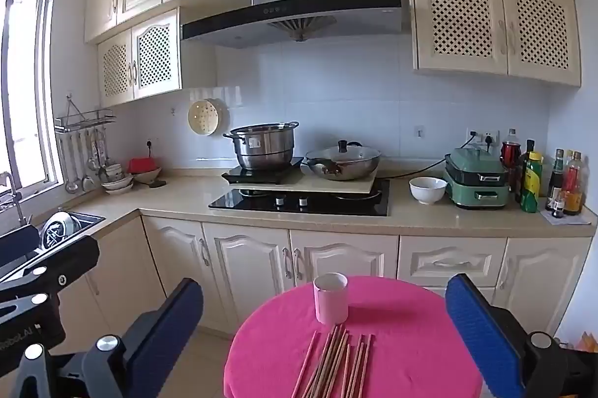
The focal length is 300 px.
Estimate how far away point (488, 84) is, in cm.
128.7
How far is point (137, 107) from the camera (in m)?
1.804
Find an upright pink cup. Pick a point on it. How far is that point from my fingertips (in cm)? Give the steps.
Where the fingertips would meet: pixel (327, 275), depth ≈ 12.9 cm
Upright pink cup: pixel (330, 298), depth ≈ 66.5 cm
Ahead = object depth - fingertip depth = 66.5 - 12.9 = 53.6 cm
Right of the fingertips ≈ 1.1 cm
Down from the fingertips ≈ 20.6 cm
Total distance = √(ahead² + right² + down²) = √(53.6² + 1.1² + 20.6²) = 57.4 cm
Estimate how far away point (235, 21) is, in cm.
98.7
